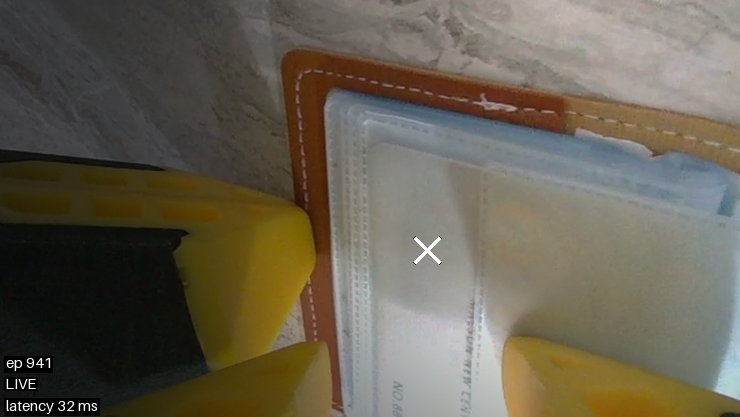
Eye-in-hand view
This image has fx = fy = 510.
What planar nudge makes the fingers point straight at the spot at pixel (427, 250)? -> Right by 0.0 inches / up by 0.7 inches.
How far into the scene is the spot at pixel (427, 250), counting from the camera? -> Approx. 3.7 inches.
